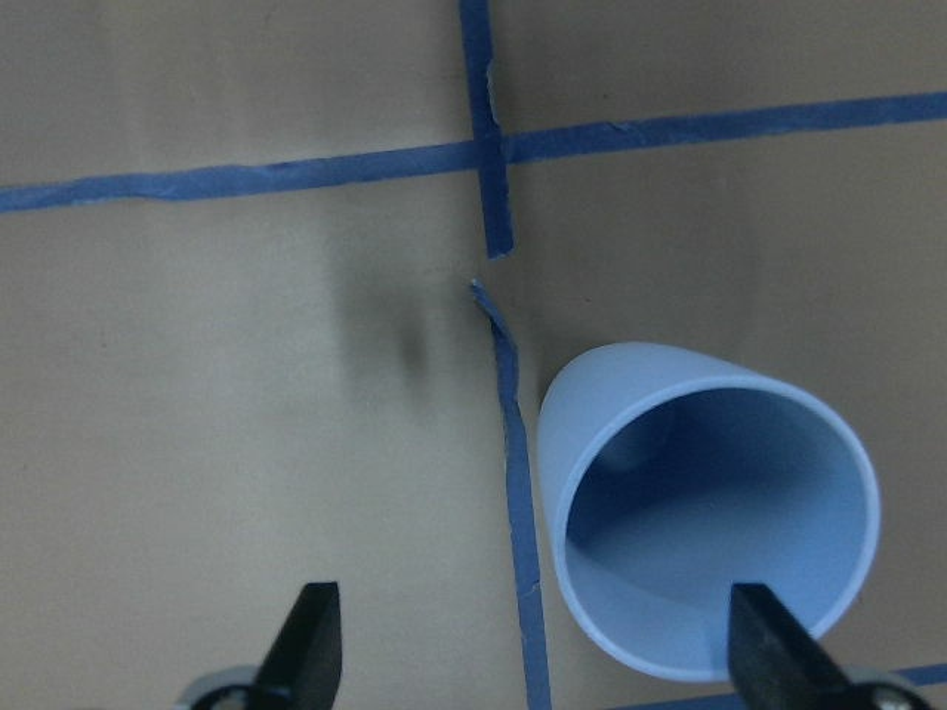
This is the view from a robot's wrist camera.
To grasp the cup, the jaws have to slide right.
From the lens, the cup is about 9.7 inches away.
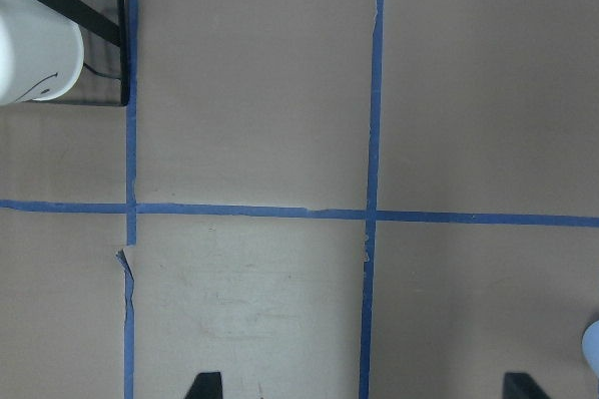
To grasp the cup near (41, 42), the jaws have to slide left.
From the lens, the cup near (41, 42) is about 13.3 inches away.
